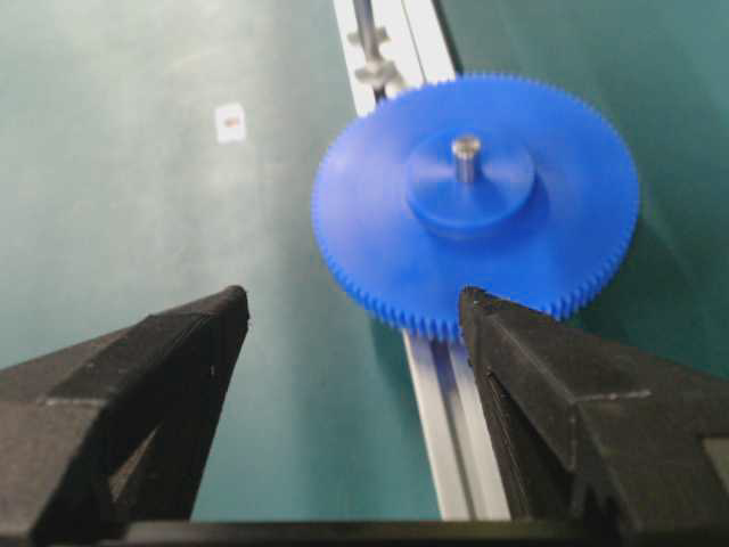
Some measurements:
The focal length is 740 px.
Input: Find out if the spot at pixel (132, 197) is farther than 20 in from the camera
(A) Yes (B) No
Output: B
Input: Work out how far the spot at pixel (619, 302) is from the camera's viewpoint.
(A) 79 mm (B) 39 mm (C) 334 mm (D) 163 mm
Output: C
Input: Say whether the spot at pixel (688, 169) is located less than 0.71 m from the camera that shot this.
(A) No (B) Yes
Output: B
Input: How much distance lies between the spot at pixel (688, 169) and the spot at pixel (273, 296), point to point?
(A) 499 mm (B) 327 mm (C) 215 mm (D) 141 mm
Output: C
